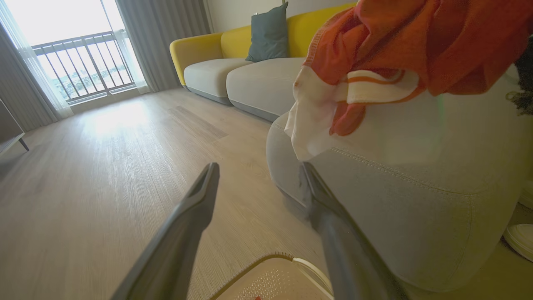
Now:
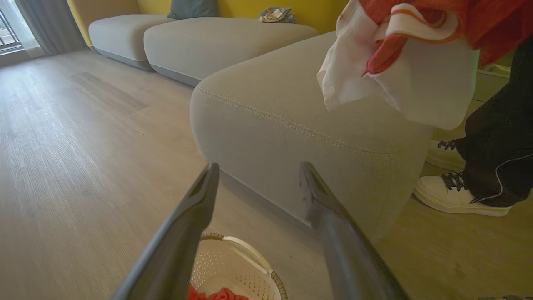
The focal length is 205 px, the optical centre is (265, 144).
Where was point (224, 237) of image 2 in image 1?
[294, 258]
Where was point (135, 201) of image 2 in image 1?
[214, 216]
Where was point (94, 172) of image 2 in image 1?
[184, 188]
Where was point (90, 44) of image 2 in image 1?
[184, 83]
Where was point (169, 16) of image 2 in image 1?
[247, 59]
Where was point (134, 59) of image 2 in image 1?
[217, 95]
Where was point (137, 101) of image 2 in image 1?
[218, 130]
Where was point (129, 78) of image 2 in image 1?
[212, 111]
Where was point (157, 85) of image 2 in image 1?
[234, 117]
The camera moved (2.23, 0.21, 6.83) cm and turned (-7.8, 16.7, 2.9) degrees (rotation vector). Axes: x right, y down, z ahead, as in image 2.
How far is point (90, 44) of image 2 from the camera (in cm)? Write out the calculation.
In image 1: (184, 83)
Lens distortion: too large to triangulate
Depth by eye ≈ 220.8 cm
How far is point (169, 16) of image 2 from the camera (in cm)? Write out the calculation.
In image 1: (247, 59)
Lens distortion: small
Without the rotation = (247, 59) rotated by (7.8, -16.7, -2.9) degrees = (174, 18)
Parallax in x = 174 − 169 = 5 px, too small to triangulate
Depth by eye ≈ 169.3 cm
